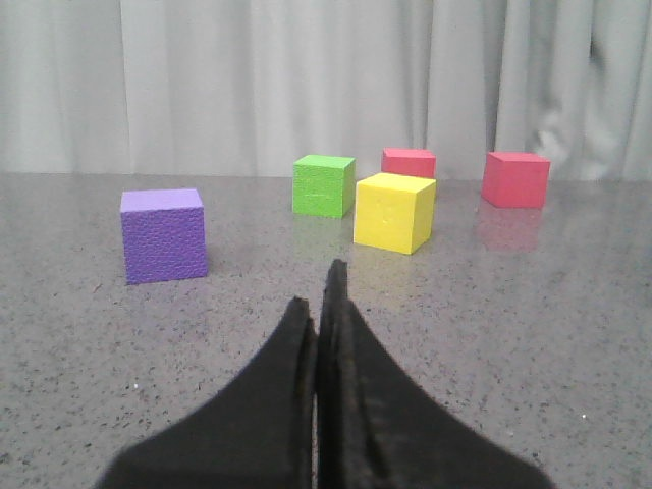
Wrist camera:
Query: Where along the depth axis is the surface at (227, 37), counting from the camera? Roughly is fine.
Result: Approx. 70 cm.
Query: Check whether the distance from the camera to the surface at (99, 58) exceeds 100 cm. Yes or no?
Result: No.
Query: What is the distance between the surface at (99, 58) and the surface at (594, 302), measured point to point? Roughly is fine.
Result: Approx. 67 cm.
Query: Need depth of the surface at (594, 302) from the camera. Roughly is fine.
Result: Approx. 38 cm.
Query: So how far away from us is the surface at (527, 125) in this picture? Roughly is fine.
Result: Approx. 78 cm.
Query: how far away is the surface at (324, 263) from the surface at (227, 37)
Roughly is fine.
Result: Approx. 42 cm.
